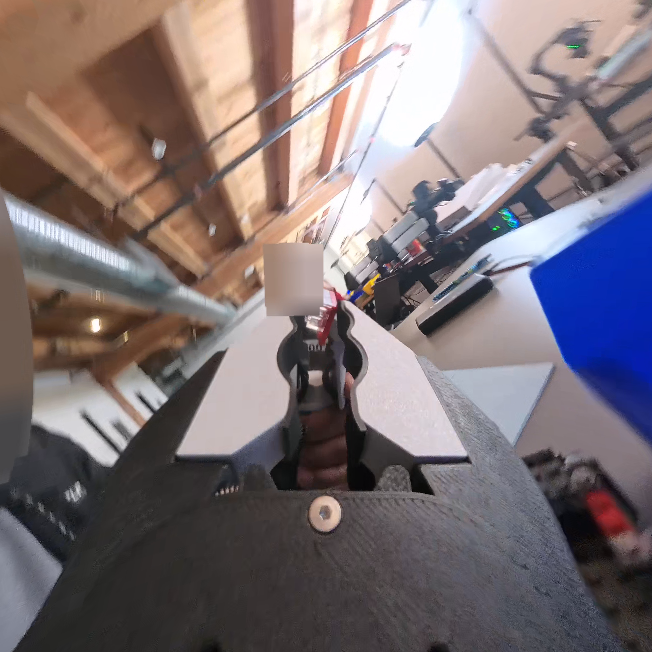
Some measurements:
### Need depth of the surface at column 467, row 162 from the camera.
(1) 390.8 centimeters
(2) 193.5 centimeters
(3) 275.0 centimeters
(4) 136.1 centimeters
1

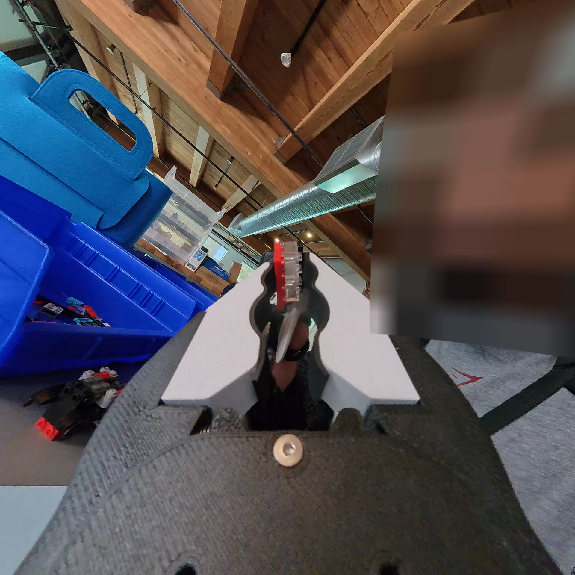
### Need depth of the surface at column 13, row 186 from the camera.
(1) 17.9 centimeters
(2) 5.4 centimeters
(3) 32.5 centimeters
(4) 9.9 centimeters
3

